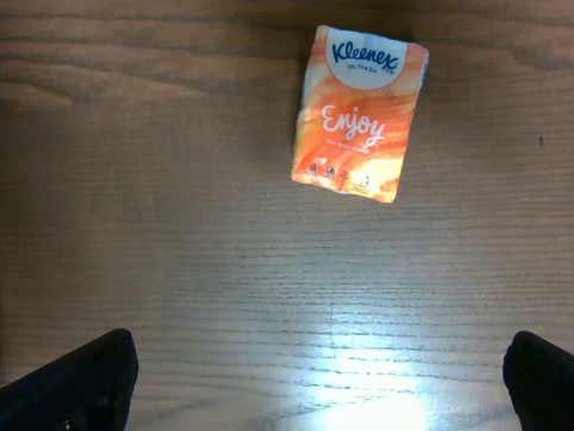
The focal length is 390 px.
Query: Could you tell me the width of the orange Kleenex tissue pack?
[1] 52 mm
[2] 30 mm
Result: [1]
